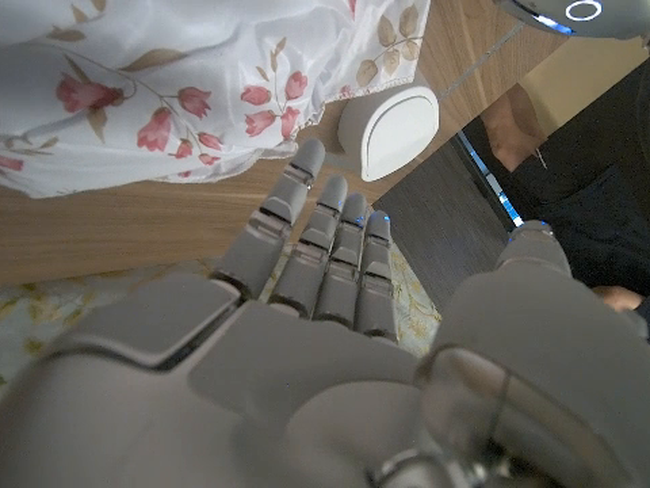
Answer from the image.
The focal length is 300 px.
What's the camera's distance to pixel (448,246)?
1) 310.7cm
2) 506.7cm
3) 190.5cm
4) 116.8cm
3
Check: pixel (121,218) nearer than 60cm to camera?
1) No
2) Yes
2
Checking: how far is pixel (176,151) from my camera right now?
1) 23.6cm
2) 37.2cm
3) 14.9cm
1
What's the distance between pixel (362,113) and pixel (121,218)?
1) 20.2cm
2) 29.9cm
2
